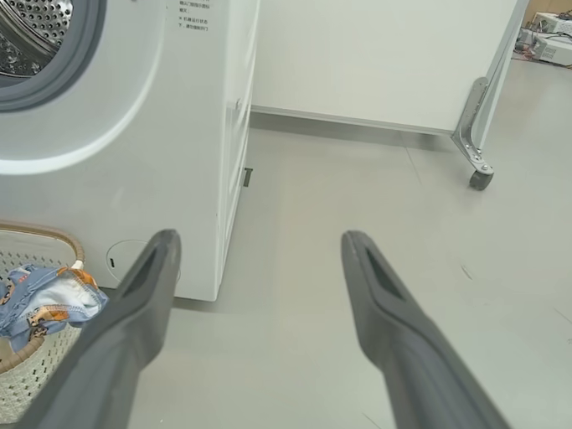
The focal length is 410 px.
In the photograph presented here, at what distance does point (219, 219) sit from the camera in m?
0.523

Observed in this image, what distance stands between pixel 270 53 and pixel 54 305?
0.850 meters

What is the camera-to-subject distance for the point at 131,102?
447 mm

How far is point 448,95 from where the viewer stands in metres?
1.118

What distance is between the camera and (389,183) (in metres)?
1.059

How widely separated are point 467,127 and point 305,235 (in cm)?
61.5

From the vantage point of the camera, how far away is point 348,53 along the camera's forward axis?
3.462 ft

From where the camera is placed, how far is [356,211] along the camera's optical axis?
0.937 m

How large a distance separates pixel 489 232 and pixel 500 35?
18.66 inches

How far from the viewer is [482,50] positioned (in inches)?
41.45

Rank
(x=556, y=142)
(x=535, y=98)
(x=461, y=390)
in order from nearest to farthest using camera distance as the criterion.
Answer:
(x=461, y=390) → (x=556, y=142) → (x=535, y=98)

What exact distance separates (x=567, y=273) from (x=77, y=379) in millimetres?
993

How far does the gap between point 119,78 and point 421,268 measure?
62.6 centimetres

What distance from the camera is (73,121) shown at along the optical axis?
463mm

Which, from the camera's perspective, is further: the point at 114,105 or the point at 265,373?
the point at 265,373

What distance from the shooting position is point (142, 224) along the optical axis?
0.525 m

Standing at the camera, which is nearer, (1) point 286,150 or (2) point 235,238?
(2) point 235,238

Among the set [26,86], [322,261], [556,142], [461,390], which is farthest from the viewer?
[556,142]

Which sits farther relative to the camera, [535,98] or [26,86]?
[535,98]

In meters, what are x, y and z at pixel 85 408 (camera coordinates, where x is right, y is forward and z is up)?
(-0.031, 0.059, -0.030)

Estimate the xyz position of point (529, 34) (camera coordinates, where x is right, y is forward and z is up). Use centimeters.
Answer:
(141.9, 255.6, 105.4)

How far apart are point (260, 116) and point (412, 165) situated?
474 millimetres

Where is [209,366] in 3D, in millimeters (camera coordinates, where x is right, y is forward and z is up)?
(-107, 569, -212)
